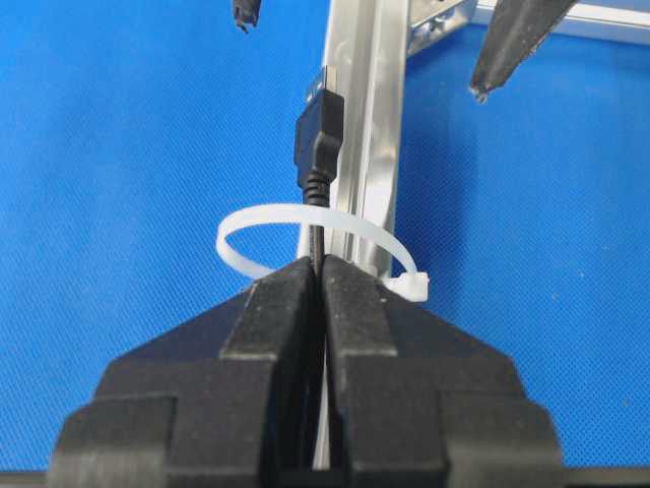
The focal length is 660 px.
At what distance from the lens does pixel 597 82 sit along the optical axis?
0.27 metres

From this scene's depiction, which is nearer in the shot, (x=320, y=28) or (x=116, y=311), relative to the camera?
(x=116, y=311)

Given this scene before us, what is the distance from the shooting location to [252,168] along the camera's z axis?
24.0cm

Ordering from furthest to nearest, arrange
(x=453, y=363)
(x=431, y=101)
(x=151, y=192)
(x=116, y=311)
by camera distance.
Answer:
(x=431, y=101) > (x=151, y=192) > (x=116, y=311) > (x=453, y=363)

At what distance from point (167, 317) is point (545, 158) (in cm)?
15.0

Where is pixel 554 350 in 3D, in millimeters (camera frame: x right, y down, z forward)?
(76, 32, 216)

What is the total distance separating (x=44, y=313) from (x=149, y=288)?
0.03m

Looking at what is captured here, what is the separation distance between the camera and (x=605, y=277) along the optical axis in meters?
0.23

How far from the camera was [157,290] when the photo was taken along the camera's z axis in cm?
21.7

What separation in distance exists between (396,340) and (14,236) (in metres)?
0.17

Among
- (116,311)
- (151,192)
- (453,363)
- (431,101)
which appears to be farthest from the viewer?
(431,101)

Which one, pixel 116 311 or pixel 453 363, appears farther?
pixel 116 311

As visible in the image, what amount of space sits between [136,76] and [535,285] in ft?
0.55

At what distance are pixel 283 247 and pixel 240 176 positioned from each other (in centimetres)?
3.3

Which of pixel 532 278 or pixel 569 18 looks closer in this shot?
pixel 532 278

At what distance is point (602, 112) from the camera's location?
0.26 metres

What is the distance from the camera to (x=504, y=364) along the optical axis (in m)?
0.09

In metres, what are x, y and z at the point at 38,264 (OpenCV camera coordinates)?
(-0.094, 0.004, 0.219)

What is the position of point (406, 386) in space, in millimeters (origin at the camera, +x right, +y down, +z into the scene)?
(11, 17, 84)

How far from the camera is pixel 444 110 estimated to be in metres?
0.26

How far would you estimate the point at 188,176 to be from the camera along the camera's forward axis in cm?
23.7

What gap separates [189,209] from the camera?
0.23m
